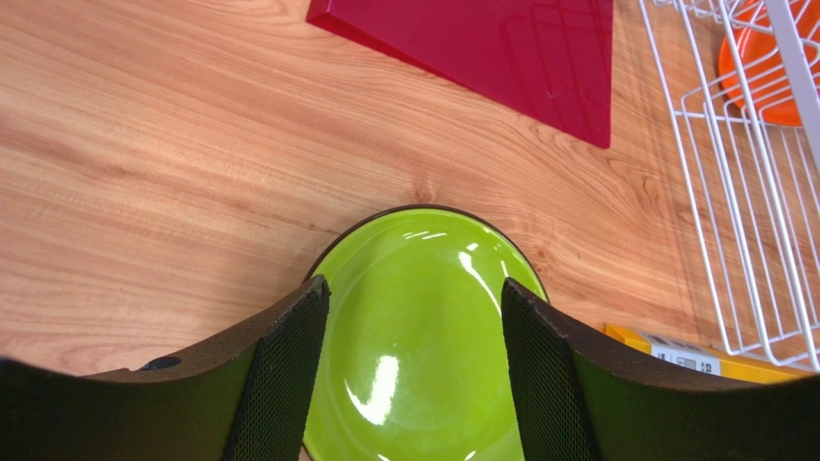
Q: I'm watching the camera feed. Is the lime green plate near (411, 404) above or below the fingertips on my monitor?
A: Below.
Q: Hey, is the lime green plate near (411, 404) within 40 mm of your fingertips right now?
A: Nope.
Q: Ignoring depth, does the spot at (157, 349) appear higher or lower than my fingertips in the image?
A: Lower.
